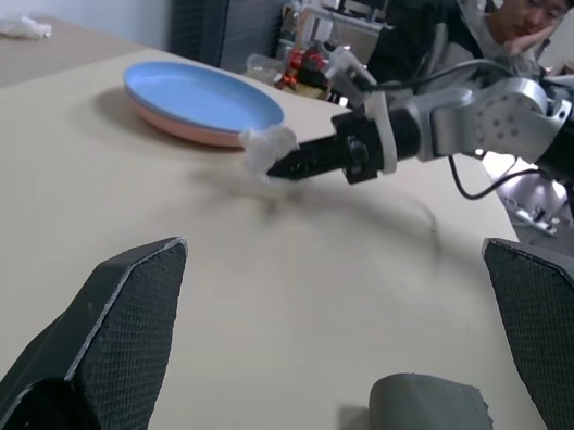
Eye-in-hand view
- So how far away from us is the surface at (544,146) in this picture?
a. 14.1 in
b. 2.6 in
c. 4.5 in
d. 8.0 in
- a
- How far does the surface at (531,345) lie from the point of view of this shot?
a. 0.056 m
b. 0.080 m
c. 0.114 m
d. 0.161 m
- b
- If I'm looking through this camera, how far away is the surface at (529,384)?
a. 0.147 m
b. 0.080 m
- b
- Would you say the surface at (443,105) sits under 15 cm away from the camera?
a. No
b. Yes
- a
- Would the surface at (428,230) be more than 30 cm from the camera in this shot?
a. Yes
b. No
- a
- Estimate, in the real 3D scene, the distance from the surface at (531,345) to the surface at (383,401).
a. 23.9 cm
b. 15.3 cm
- b
